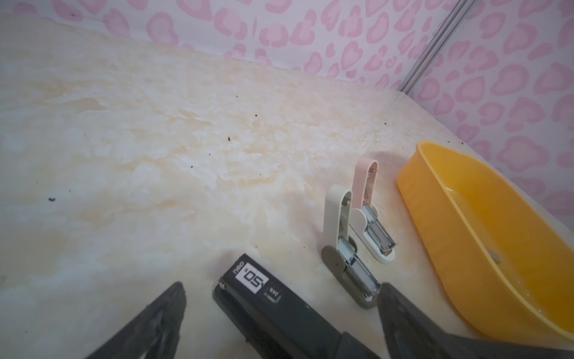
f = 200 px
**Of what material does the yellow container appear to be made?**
It appears to be made of plastic.

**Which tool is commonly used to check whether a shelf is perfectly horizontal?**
A spirit level

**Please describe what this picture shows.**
The picture shows a pale, marbled surface holding several stapler-like devices and a yellow container, with a heart-patterned pink backdrop behind them and dark gripper fingers at the lower edge.

**If I'm looking through this camera, how far away is the black stapler @ x=264, y=298 in centimetres?**
roughly 12.9 centimeters

**Which is more close to camera, pixel x=130, y=315 or pixel x=312, y=119?**
pixel x=130, y=315

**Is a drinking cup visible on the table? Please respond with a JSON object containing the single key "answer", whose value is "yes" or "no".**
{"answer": "no"}

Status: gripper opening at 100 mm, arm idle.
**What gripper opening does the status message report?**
100 mm

